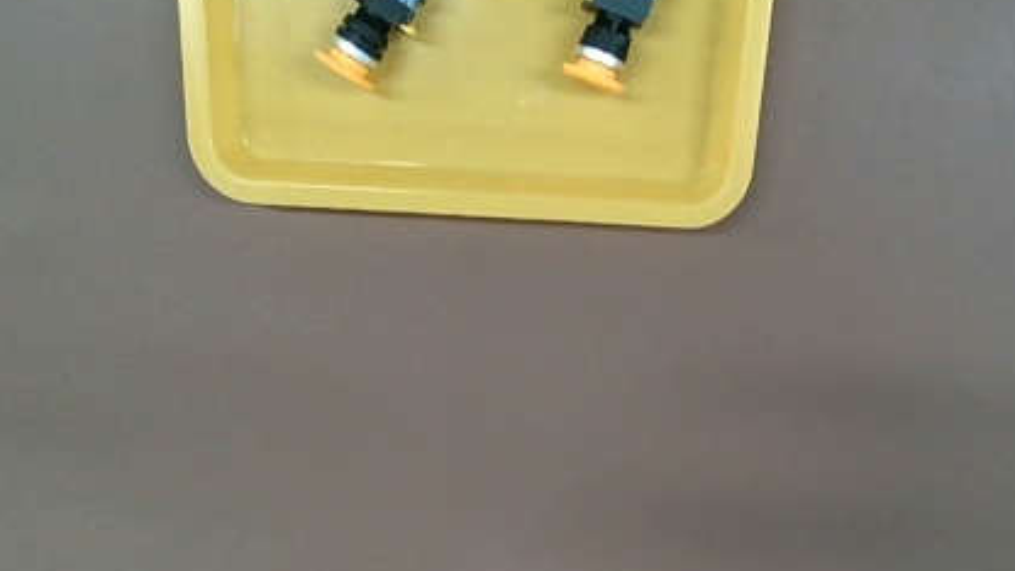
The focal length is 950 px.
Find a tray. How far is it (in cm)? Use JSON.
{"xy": [474, 130], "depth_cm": 57.8}
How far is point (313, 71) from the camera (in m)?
0.565
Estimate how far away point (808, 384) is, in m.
0.634
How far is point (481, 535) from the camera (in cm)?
66.8
